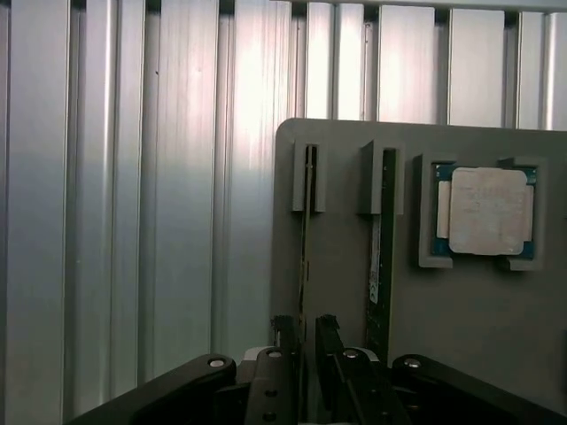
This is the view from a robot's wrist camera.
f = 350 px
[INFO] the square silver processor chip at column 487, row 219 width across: 4cm
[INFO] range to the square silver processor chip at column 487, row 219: 17cm
